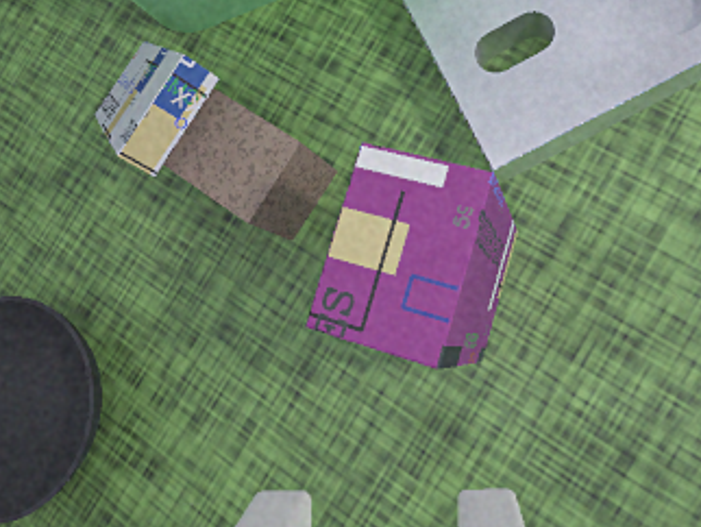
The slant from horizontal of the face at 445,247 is 0 degrees.
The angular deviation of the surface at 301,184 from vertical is 0 degrees.
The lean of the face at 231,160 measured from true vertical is 90 degrees.
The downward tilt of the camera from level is 70 degrees.
